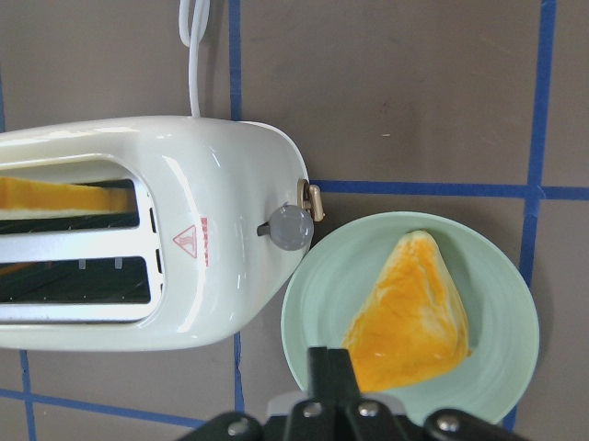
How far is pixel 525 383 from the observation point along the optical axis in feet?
1.068

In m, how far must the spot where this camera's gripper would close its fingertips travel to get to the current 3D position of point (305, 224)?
0.085

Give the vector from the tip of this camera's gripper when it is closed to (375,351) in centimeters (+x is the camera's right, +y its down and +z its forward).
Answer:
(4.8, 4.1, 16.3)

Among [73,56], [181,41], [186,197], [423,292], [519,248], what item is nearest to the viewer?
[186,197]

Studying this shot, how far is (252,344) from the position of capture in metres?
0.399

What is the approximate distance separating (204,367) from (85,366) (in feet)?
0.448

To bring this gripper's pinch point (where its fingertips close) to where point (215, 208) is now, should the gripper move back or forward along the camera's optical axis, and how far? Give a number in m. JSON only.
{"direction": "forward", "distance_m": 0.049}

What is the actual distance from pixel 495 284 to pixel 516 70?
0.530 feet

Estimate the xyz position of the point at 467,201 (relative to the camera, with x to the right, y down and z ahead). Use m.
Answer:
(0.135, -0.015, 0.336)

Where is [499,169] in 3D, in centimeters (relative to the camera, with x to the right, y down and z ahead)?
(15.5, -3.9, 32.8)

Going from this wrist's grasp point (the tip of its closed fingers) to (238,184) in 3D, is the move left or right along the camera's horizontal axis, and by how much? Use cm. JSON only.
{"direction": "left", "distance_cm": 4.0}

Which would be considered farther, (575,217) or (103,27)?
(103,27)

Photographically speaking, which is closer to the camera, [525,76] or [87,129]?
[87,129]

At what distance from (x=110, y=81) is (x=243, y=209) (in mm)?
254

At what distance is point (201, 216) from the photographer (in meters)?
0.211

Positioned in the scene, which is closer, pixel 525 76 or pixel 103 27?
pixel 525 76

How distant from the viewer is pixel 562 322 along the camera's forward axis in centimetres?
33.5

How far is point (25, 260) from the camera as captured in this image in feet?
0.797

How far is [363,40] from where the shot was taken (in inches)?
13.16

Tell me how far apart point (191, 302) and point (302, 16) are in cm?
24.5

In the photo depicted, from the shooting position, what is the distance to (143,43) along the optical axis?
0.374 m

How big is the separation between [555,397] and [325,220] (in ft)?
0.774

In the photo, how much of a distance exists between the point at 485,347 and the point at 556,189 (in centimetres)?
13.6

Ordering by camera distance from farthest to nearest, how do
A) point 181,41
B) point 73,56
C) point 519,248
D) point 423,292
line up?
point 73,56
point 181,41
point 519,248
point 423,292

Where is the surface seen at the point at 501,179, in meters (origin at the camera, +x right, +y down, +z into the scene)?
(0.157, -0.032, 0.329)

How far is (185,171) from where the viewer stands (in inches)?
8.27

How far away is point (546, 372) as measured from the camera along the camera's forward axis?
0.344 meters
